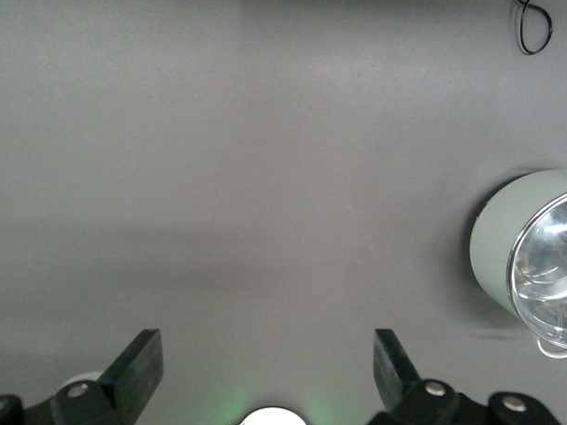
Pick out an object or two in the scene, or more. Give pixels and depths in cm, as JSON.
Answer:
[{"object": "pot", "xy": [531, 269], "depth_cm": 60.3}]

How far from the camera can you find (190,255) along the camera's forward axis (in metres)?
0.64

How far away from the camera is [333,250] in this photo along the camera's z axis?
63.1cm

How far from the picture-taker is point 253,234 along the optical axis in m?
0.63

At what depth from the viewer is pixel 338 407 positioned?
703mm

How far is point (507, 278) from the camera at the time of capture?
19.92 inches

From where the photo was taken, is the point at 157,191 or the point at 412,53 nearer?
the point at 412,53

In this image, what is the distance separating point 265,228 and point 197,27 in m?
0.34

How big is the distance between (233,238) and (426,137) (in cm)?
36.2

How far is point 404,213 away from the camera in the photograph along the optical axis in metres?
0.61

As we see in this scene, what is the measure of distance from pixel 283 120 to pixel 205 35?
176 millimetres

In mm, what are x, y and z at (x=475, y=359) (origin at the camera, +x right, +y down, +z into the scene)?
(363, 277, 674)

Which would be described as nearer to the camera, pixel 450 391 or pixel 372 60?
pixel 450 391

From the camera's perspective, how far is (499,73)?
0.56 metres

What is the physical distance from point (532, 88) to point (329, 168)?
1.126 ft

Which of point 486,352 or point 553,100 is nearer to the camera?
point 553,100

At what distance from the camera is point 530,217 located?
19.34 inches

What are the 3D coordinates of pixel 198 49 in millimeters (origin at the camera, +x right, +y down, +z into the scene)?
(-132, -255, 562)
